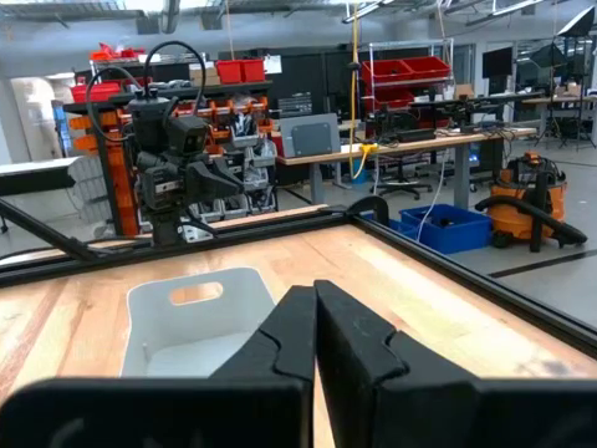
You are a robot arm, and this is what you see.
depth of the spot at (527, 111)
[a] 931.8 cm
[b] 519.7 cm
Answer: b
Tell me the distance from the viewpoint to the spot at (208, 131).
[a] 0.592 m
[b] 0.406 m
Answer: a
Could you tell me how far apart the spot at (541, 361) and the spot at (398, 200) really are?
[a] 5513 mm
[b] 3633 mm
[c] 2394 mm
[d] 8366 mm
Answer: b
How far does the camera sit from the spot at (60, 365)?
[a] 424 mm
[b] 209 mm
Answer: a
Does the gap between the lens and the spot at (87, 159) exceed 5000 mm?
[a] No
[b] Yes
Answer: a
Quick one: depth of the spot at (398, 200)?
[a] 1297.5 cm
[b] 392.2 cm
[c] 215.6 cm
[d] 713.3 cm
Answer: b
